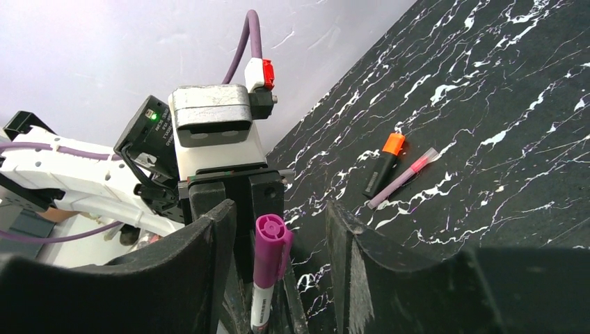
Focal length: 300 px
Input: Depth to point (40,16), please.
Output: 21.2 inches.
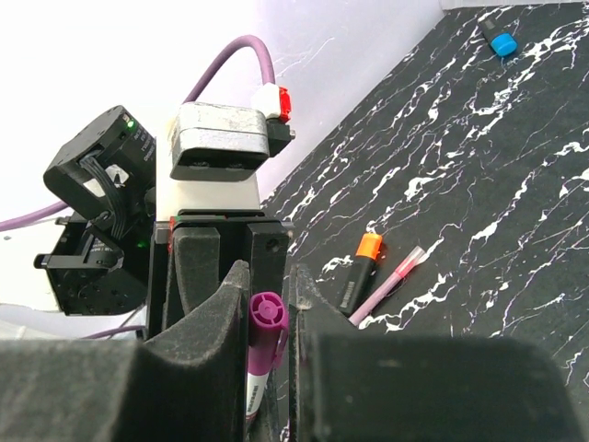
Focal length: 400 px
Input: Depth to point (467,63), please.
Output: 24.0 inches.
